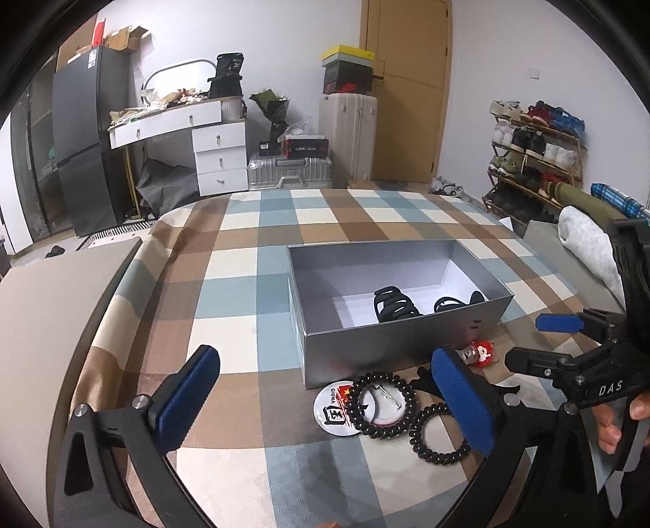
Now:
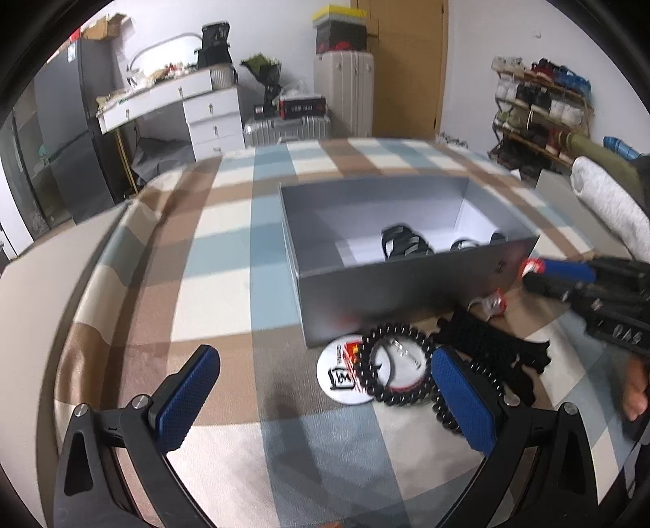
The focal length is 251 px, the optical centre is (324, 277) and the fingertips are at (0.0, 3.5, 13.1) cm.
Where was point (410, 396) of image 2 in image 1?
[390, 431]
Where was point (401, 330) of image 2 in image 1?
[385, 378]
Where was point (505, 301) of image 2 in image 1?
[478, 352]
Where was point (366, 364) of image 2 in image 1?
[355, 404]
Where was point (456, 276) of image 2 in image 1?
[436, 333]
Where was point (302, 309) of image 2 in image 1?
[305, 358]
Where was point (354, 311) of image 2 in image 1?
[347, 362]
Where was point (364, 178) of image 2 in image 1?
[362, 243]
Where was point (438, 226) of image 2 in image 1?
[425, 283]
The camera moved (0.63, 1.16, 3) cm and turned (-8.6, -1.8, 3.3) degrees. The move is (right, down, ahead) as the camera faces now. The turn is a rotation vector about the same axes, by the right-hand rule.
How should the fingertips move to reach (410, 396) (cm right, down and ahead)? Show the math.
In image 1: (390, 431)
Lens distortion: too large to triangulate
Depth ≈ 11.5 cm
Right of the camera ≈ 4.5 cm
Down from the camera ≈ 6.2 cm
From the fingertips = (right, down, depth) − fingertips = (4.5, 6.2, 11.5) − (0.0, 3.5, 13.1) = (4.5, 2.7, -1.6) cm
Between the fingers? no
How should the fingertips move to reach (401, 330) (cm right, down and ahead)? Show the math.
In image 1: (385, 378)
Lens distortion: small
With the camera's turn undone = (385, 378) rotated by (8.6, 1.8, -3.3) degrees = (395, 333)
Disparity in x = 395 − 401 = -6 px, too small to triangulate
Depth ≈ 14.4 cm
Right of the camera ≈ 4.6 cm
Down from the camera ≈ 3.2 cm
From the fingertips = (right, down, depth) − fingertips = (4.6, 3.2, 14.4) − (0.0, 3.5, 13.1) = (4.6, -0.3, 1.3) cm
Between the fingers? maybe
